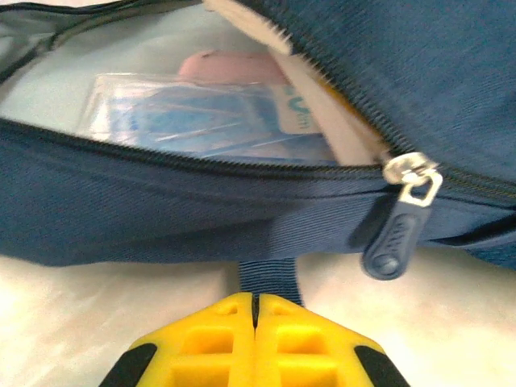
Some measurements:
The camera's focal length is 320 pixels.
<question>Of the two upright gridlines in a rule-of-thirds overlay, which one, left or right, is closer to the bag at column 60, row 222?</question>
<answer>left</answer>
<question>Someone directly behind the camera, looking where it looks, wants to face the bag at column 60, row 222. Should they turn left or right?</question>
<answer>left</answer>
